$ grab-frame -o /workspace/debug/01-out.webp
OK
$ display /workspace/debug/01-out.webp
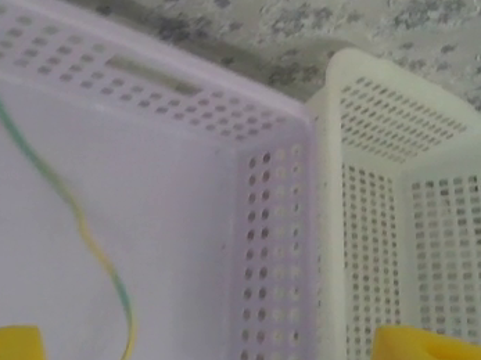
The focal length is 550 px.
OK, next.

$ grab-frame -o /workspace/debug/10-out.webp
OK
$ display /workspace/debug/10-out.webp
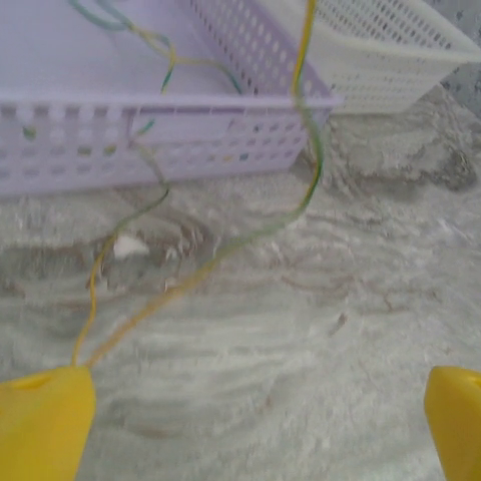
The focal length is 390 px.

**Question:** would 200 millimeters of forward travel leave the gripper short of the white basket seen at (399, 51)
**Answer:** Yes

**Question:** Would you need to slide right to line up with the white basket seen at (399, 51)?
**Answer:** Yes

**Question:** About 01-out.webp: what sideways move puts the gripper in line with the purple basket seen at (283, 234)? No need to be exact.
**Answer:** 56 millimeters to the right

